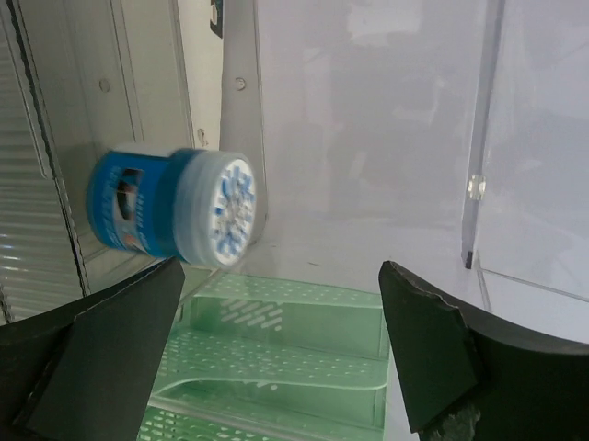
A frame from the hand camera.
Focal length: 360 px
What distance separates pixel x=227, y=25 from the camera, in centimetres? approx. 52.9 cm
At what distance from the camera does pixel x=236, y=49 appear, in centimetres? approx. 52.9 cm
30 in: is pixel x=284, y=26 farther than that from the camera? no
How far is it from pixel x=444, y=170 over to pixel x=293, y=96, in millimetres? approx. 234 mm
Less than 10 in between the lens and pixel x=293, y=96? no
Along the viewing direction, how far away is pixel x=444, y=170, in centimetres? approx. 47.0 cm
